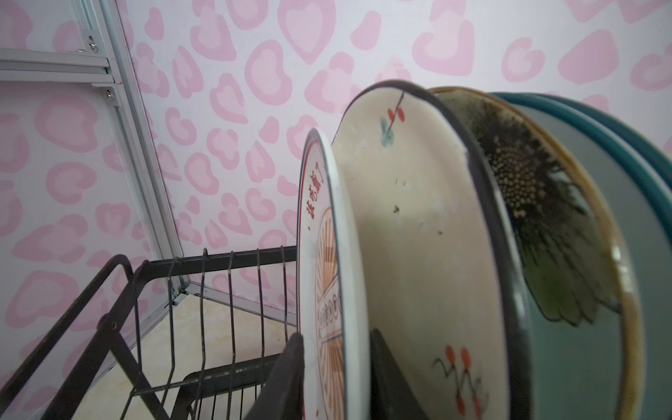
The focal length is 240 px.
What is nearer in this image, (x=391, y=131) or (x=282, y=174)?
(x=391, y=131)

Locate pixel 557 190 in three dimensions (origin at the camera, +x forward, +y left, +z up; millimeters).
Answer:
(73, -69, 6)

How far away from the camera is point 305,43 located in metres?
0.29

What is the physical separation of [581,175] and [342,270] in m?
0.07

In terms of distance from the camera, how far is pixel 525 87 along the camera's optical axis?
25.7cm

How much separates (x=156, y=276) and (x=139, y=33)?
344 millimetres

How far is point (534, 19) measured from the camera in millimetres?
236

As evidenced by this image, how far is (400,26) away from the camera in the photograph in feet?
0.87

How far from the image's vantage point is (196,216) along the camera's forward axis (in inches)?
18.11

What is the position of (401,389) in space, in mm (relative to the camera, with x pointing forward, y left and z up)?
(65, -19, -46)

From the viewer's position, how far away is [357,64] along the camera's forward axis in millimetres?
290

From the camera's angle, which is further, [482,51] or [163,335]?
[163,335]

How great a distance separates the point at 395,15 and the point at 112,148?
46.0cm

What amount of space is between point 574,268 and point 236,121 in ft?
1.28

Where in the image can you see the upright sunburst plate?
[323,254]

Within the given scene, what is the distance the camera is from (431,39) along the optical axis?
26.3cm

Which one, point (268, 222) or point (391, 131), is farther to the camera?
point (268, 222)

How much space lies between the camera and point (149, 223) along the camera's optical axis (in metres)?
0.45
